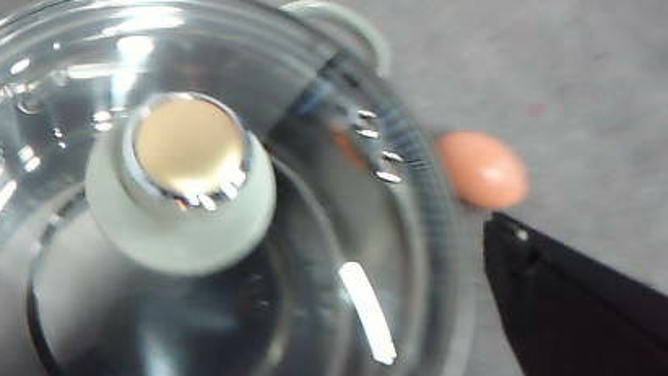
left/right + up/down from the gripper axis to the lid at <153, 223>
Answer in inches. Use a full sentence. Aligning the claw with the lid at <153, 223> in the gripper's own frame takes 1.2in left and 2.5in down.
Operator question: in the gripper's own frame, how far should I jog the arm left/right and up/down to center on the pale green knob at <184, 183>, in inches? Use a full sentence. To center the pale green knob at <184, 183> on the tool axis, the gripper moves 0.7in left and 1.8in down.
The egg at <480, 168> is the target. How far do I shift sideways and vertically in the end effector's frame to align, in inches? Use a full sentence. In gripper coordinates, pointing the fingers straight at the egg at <480, 168> calls for a shift of 6.1in right and 5.5in down.
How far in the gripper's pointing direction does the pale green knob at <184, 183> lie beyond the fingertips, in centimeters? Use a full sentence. In the gripper's forward direction, the gap from the tips to the pale green knob at <184, 183> measures 11.1cm.
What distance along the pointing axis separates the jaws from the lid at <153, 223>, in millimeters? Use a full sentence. The remaining forward travel before the fingers are even with the lid at <153, 223> is 113mm.
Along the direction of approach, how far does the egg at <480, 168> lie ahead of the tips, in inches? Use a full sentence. Along the tool axis, the egg at <480, 168> sits beyond the tool tip by 12.2in.
